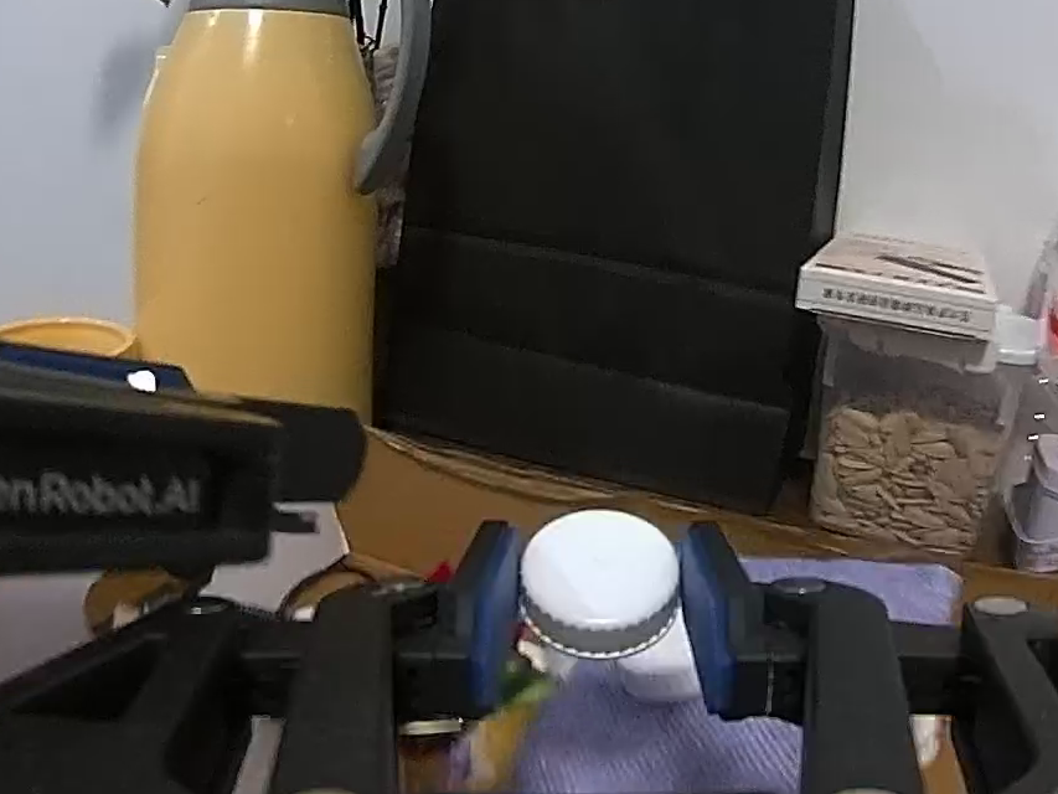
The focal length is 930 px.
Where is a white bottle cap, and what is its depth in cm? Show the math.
Pixel: (600, 576)
Opposite edges: (600, 510), (600, 658)
Apparent span = 658 - 510 = 148 px
Real span ≈ 2.4 cm
Distance = focal length · real span / apparent span = 930 · 2.4 / 148 = 15.1 cm
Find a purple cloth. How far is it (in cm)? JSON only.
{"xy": [594, 737], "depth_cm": 21.0}
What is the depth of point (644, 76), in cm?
50.1
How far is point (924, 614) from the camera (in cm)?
22.7
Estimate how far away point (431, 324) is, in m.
0.573
